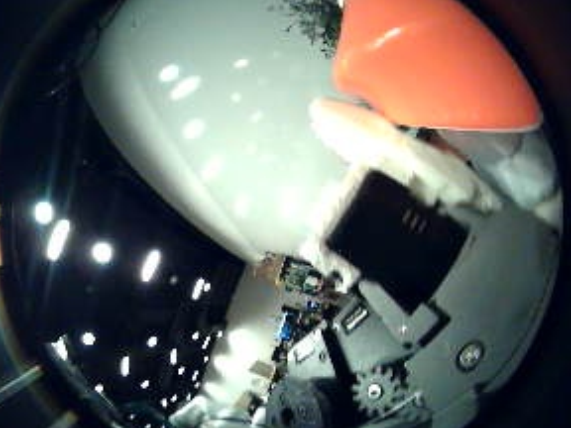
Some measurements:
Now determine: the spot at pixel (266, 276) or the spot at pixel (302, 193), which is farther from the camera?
spot at pixel (266, 276)
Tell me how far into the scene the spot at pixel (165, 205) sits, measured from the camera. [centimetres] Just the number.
298.2
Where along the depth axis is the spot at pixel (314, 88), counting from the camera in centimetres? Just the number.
46.5
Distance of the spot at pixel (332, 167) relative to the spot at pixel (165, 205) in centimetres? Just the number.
380.0
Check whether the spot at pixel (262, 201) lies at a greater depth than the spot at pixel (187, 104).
Yes.
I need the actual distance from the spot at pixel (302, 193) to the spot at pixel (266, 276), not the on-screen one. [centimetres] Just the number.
191.0
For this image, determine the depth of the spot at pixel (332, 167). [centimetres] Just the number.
78.0
